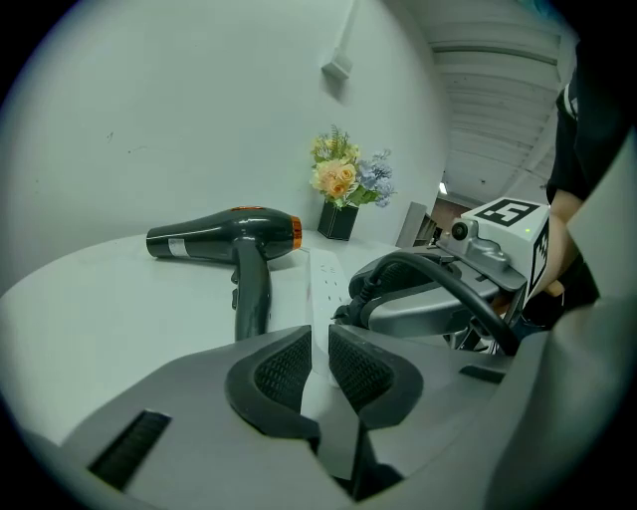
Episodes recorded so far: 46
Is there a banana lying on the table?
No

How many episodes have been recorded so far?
46 episodes

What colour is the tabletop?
White

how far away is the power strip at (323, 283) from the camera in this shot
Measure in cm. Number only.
18.9

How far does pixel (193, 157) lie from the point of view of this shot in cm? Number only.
25.4

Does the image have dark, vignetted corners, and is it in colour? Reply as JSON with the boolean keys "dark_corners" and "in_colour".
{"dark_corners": true, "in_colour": true}

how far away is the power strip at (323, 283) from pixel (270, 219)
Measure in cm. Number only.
11.6

